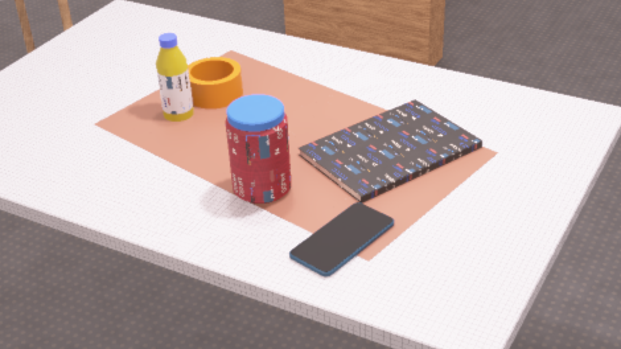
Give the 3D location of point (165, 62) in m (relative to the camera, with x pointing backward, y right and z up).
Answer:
(-1.535, -0.236, 0.182)

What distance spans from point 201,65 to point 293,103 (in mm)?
184

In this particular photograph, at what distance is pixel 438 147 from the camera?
4.829 feet

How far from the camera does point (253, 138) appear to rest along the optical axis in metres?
1.318

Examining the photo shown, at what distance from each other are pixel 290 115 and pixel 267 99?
0.236 metres

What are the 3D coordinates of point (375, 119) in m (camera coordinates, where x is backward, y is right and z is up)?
(-1.547, 0.108, 0.091)

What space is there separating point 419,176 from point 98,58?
71.4 centimetres

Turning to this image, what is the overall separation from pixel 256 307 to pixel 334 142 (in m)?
0.801

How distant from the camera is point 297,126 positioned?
1.566 meters

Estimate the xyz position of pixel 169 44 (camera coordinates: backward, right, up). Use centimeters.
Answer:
(-152.4, -22.8, 21.1)

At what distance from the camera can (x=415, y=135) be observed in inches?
59.17

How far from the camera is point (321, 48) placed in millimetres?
1794

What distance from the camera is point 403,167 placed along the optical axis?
143.1cm

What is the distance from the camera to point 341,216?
1.345 meters

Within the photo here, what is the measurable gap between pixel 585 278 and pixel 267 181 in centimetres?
115.0

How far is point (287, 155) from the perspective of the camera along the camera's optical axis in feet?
4.498

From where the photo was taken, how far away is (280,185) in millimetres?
1380
